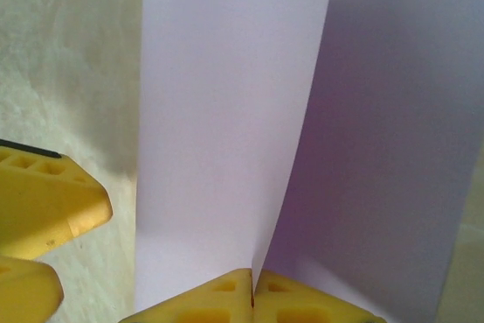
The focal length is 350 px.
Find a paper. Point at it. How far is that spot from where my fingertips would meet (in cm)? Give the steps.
Where the fingertips would meet: pixel (250, 287), depth ≈ 9.3 cm
Paper: pixel (419, 17), depth ≈ 7.6 cm
Forward = object depth − fingertip depth = 7.6 − 9.3 = -1.7 cm
Right of the fingertips ≈ 3.8 cm
Down from the fingertips ≈ -6.6 cm
Straight-line distance = √(forward² + right² + down²) = √((-1.7)² + 3.8² + (-6.6)²) = 7.8 cm
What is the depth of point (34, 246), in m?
0.151
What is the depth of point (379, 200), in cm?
8.8
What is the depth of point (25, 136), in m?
0.333
